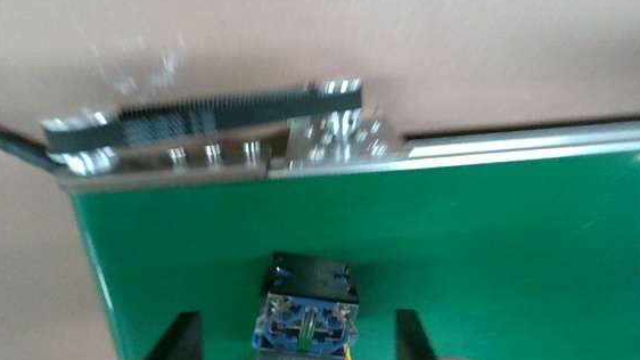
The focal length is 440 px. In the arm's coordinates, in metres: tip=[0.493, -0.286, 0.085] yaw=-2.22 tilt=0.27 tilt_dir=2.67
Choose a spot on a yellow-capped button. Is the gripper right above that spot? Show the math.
Yellow-capped button: at (305, 325)
Spot straight below the gripper: (299, 329)
Error right in the picture ~ 0.002 m
Error up in the picture ~ 0.002 m
Picture right, in the arm's axes = (cos(yaw), sin(yaw)) = (cos(-2.22), sin(-2.22)) = (-0.605, -0.797)
Picture up, in the arm's axes = (-sin(yaw), cos(yaw)) = (0.797, -0.605)
Move = error right * picture right + error up * picture up = 0.002 * (-0.605, -0.797) + 0.002 * (0.797, -0.605) = (0.000, -0.003) m
New position = tip + move = (0.493, -0.286) + (0.000, -0.003) = (0.493, -0.289) m
Length of the move = sqrt(0.000**2 + (-0.003)**2) = 0.003 m
Lined up (within 0.02 m)? 0.003 < 0.02, so yes
